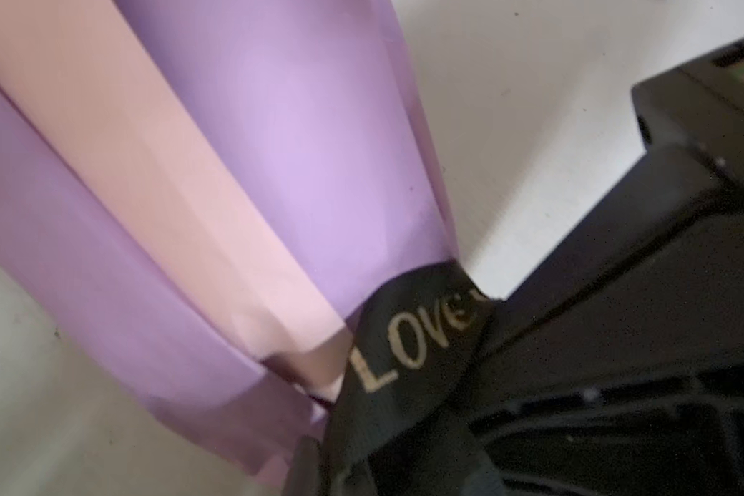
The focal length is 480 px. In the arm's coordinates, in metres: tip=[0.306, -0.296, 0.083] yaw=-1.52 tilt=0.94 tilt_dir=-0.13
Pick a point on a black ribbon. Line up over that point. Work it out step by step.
Black ribbon: pixel (413, 352)
Spot straight below the gripper: (272, 459)
Offset right in the image ≈ 0.014 m
Offset up in the image ≈ 0.019 m
Image right, in the arm's axes = (cos(yaw), sin(yaw)) = (cos(-1.52), sin(-1.52)) = (0.051, -0.999)
Image up, in the arm's axes = (-sin(yaw), cos(yaw)) = (0.999, 0.051)
Move = offset right × image right + offset up × image up = 0.014 × (0.051, -0.999) + 0.019 × (0.999, 0.051) = (0.020, -0.013) m
Goal = tip + move = (0.306, -0.296) + (0.020, -0.013) = (0.326, -0.309) m
Length of the move = √(0.020² + (-0.013)²) = 0.024 m
Lined up before moving (within 0.02 m)? 0.024 ≥ 0.02, so no
